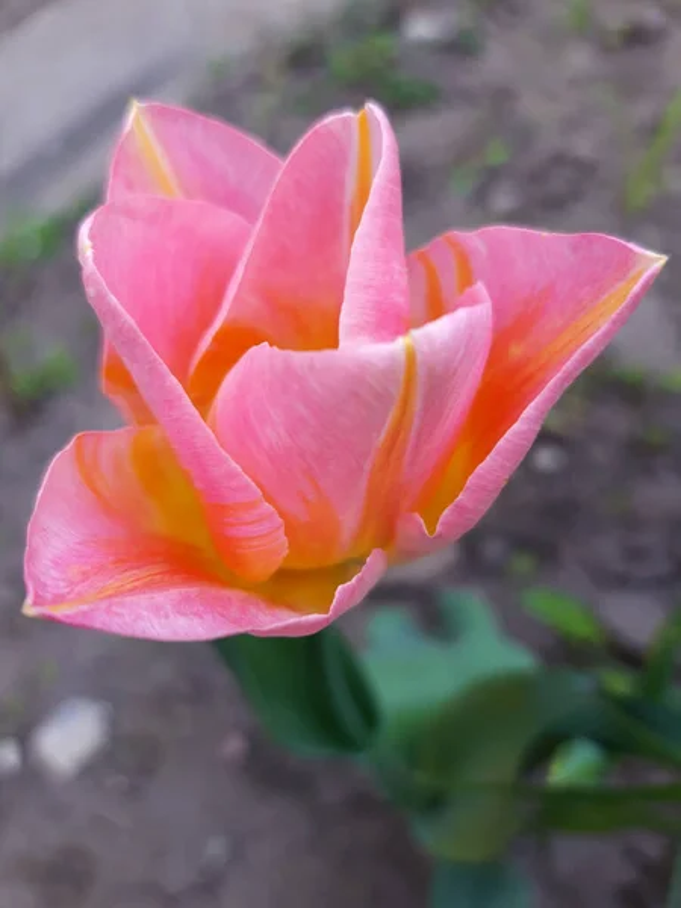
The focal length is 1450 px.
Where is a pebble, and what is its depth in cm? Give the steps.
Pixel: (71, 737)
Edges: (41, 769), (103, 702)
Apparent size = sqrt((103 - 41)^2 + (769 - 702)^2) = 91 px
True size ≈ 2.8 cm
Depth = focal length * true size / apparent size = 1450 * 2.8 / 91 = 44.6 cm
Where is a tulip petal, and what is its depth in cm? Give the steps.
Pixel: (155, 554)
Edges: (37, 509), (333, 618)
Apparent size = sqrt((333 - 37)^2 + (618 - 509)^2) = 315 px
True size ≈ 4.1 cm
Depth = focal length * true size / apparent size = 1450 * 4.1 / 315 = 18.9 cm
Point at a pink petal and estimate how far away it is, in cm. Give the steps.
Pixel: (189, 438)
Edges: (80, 232), (271, 571)
Apparent size = sqrt((271 - 80)^2 + (571 - 232)^2) = 389 px
True size ≈ 4.9 cm
Depth = focal length * true size / apparent size = 1450 * 4.9 / 389 = 18.3 cm
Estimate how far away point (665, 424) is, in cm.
51.4
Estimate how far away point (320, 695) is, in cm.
28.0
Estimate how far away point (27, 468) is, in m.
0.526
